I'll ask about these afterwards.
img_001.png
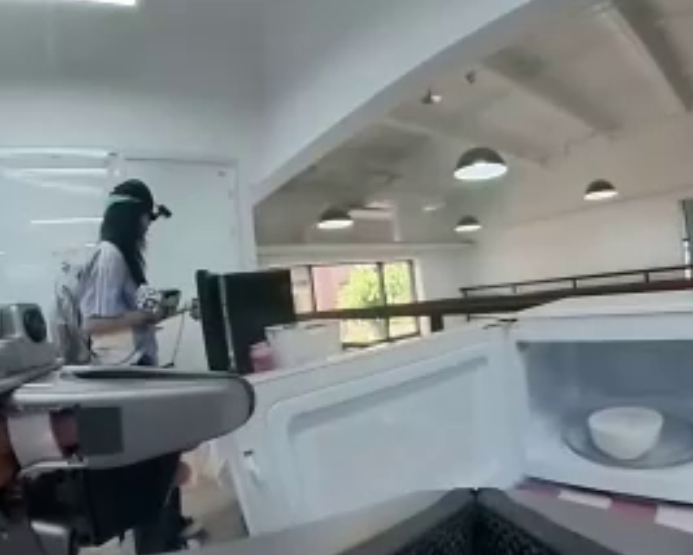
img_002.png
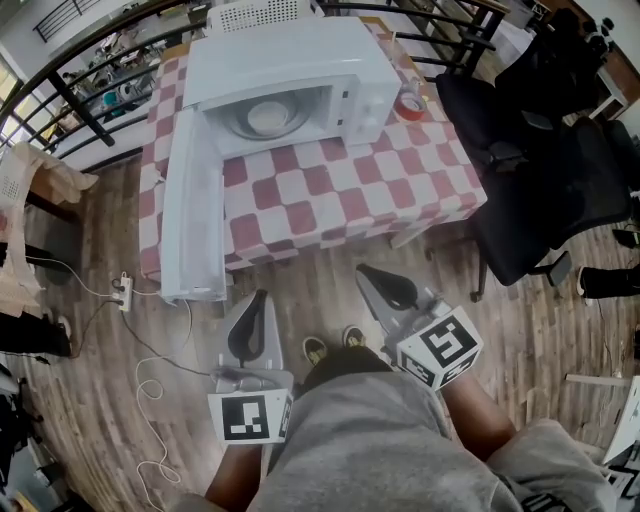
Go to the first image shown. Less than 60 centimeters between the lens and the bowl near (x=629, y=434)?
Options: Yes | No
Yes
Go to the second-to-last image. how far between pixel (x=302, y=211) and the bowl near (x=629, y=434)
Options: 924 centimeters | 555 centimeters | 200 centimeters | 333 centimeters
555 centimeters
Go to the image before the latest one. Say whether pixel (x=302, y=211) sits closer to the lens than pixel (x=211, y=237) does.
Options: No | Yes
No
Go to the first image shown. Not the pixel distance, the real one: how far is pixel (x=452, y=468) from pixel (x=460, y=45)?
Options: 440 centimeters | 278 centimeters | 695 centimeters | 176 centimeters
176 centimeters
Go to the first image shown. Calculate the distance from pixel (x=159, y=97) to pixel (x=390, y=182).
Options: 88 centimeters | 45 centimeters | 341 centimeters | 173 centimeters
341 centimeters
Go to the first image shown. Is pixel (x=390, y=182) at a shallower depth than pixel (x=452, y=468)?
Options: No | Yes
No
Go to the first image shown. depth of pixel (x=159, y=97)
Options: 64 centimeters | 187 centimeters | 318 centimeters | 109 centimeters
318 centimeters
